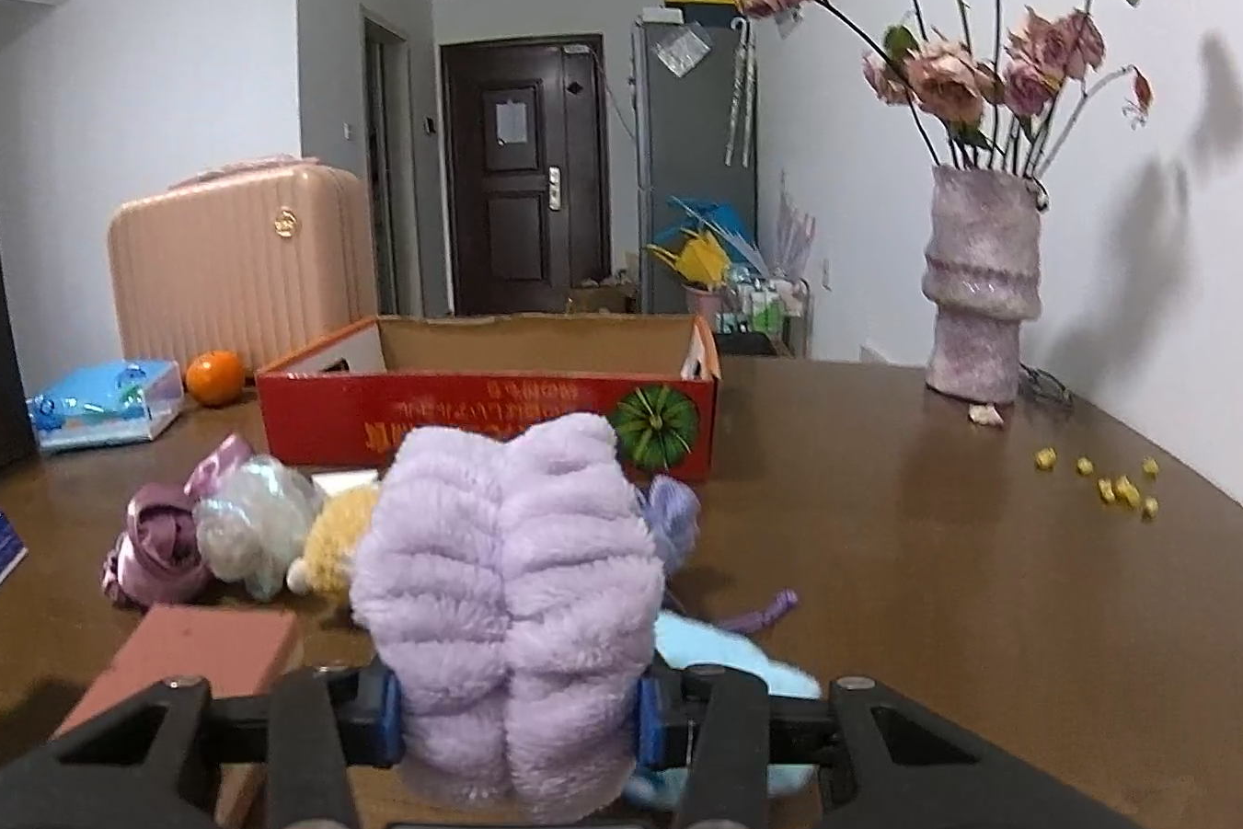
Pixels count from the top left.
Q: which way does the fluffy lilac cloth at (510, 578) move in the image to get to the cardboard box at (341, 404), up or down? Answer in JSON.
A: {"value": "up"}
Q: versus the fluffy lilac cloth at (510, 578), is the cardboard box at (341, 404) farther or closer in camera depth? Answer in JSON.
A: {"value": "farther"}
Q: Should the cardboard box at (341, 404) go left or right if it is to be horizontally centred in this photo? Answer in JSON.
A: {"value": "right"}
